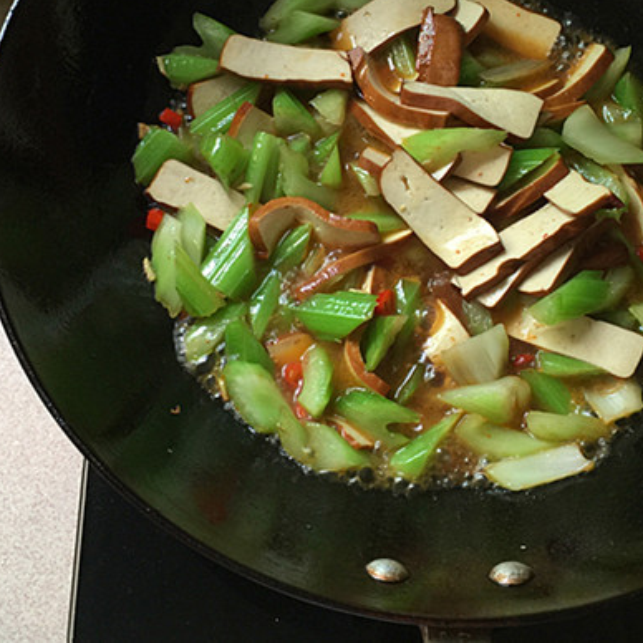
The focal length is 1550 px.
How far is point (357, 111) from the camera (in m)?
0.602
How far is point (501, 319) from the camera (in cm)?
57.5
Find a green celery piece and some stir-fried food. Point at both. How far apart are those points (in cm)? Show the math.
Green celery piece: pixel (166, 264), depth ~ 56.7 cm
Stir-fried food: pixel (421, 227), depth ~ 57.3 cm
Gap in the image plane ~ 9.4 cm
Depth gap = 57.3 - 56.7 = 0.6 cm
Distance = sqrt(gap in the image plane**2 + depth gap**2) = sqrt(9.4**2 + 0.6**2) = 9.4 cm
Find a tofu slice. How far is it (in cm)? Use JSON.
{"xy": [479, 105], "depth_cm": 58.7}
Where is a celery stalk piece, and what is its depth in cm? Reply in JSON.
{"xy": [539, 468], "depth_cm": 54.9}
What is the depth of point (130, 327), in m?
0.555
